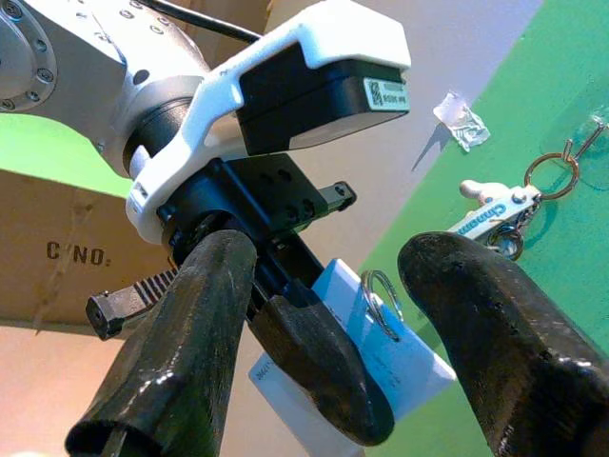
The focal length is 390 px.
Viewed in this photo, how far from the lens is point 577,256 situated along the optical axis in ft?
0.744

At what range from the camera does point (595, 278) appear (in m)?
0.215

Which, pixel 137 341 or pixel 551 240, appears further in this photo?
pixel 551 240

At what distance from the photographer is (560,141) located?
0.804ft

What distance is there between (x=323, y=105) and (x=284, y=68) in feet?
0.047

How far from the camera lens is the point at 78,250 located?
0.820 metres

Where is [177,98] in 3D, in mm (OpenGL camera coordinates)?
(-56, 54, -166)

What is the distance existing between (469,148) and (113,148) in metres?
0.268

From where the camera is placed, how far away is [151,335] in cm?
6.1

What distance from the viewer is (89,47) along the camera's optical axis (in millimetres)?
153

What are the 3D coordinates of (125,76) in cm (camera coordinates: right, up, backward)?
(-7.7, 6.2, -16.1)

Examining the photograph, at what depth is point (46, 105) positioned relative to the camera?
0.550ft

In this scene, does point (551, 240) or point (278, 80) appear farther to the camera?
point (551, 240)

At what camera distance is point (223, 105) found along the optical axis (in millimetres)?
111

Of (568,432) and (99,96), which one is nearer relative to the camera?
(568,432)

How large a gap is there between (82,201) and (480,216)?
0.742 meters

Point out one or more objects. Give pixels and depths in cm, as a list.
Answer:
- flat white card tag [382,356]: 11.4 cm

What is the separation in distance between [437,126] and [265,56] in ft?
0.966
